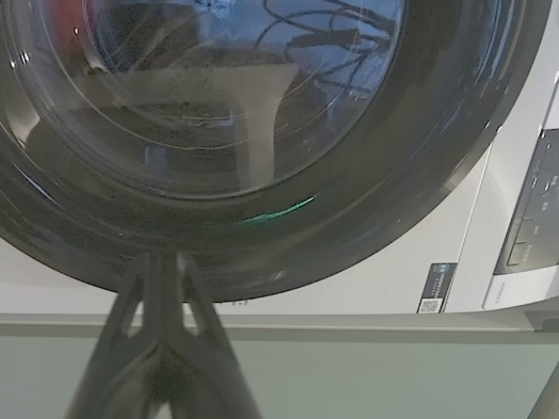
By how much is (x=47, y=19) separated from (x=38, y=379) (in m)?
0.44

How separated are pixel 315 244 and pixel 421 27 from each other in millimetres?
194

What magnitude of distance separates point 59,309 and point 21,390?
6.99 inches

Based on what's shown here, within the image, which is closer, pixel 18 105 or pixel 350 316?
pixel 18 105

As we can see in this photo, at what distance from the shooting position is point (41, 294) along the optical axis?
531 millimetres

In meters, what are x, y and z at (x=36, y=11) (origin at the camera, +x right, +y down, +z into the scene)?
(-0.195, -0.162, 0.396)

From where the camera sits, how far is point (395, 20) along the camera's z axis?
419 millimetres

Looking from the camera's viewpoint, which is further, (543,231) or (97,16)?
(543,231)

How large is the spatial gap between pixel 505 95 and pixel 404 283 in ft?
0.69

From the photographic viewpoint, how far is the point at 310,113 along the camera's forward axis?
454 mm

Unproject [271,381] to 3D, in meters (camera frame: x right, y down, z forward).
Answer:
(-0.011, 0.200, 0.620)

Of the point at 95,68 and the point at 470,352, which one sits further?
the point at 470,352

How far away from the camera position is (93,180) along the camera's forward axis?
0.44 m

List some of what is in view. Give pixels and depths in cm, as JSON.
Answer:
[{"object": "round door", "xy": [457, 102], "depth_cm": 42.5}]

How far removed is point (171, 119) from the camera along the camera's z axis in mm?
456

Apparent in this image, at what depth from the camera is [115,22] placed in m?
0.41

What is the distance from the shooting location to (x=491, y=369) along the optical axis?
631mm

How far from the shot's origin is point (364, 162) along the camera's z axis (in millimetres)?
466
